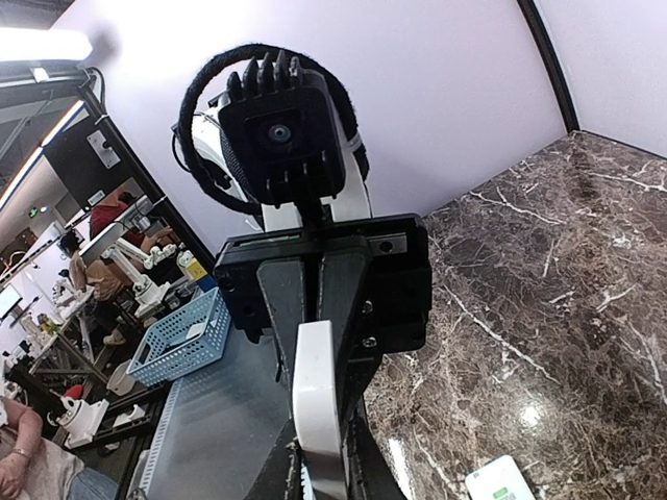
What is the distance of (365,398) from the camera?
483 millimetres

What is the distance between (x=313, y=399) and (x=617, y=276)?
50.3 cm

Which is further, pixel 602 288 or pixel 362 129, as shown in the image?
pixel 362 129

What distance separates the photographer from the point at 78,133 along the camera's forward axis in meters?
0.791

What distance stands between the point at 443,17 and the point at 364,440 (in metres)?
0.856

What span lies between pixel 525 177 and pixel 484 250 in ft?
0.815

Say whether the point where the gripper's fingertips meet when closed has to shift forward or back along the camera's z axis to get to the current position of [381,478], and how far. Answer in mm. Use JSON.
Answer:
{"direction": "back", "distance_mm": 30}

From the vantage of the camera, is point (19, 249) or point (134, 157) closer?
point (134, 157)

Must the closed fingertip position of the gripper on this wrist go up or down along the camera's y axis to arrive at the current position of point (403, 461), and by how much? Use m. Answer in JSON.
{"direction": "down", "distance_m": 0.199}

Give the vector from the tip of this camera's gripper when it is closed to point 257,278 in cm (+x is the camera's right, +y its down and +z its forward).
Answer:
(-2.7, -4.1, 5.2)

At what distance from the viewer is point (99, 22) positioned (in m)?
0.604

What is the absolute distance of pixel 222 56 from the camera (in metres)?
0.119

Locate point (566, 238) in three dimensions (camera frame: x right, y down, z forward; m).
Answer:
(0.397, -0.021, 0.493)

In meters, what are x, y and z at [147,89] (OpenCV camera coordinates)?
(-0.403, -0.371, 0.692)

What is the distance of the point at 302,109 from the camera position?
10.4cm

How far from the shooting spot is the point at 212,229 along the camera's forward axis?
855mm

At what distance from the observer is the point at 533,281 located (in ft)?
1.551

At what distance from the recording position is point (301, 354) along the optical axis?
3.70 inches

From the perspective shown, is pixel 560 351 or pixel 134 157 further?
pixel 134 157

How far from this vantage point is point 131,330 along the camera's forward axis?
10.810ft

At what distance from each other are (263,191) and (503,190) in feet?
2.367

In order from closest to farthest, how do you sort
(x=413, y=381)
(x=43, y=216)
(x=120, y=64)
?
1. (x=413, y=381)
2. (x=120, y=64)
3. (x=43, y=216)

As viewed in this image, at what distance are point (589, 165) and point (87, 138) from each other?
1237 millimetres

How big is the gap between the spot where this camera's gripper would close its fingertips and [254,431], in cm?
52.4

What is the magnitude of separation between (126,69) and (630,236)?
1.035 meters

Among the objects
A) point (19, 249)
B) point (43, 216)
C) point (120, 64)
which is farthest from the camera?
point (43, 216)

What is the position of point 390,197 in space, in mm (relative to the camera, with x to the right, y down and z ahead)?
(159, -128, 838)
